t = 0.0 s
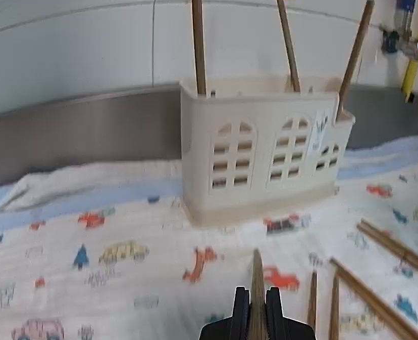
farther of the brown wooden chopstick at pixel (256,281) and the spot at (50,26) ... The spot at (50,26).
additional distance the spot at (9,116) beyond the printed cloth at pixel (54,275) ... 68 mm.
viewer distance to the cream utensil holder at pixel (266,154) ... 300 mm.
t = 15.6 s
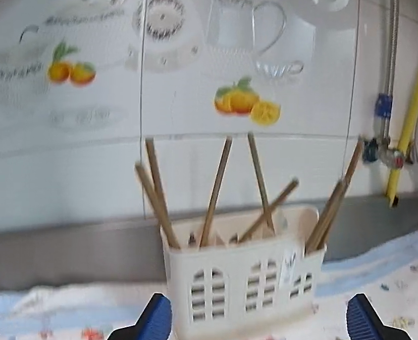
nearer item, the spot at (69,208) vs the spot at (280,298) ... The spot at (280,298).
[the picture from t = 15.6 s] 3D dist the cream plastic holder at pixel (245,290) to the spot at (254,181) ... 189 mm.
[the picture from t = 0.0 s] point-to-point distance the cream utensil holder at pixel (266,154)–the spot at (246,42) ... 187 mm.
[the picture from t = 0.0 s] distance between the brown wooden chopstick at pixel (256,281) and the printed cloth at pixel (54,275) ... 193 mm.
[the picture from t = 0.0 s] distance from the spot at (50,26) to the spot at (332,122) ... 346 mm.
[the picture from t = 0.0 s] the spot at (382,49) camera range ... 451 mm.
